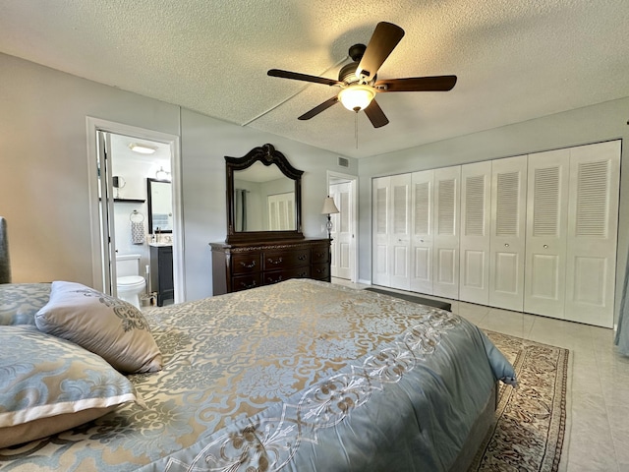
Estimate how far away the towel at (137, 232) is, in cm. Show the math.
Opposite edges: (137, 222), (138, 244)
Real size ≈ 35.0 cm
Size in the image = √((138 − 137)² + (244 − 222)²) = 22 px
Focal length ≈ 270 px
Depth = focal length × real size ÷ size in the image = 270 × 35.0 ÷ 22 = 429.5 cm
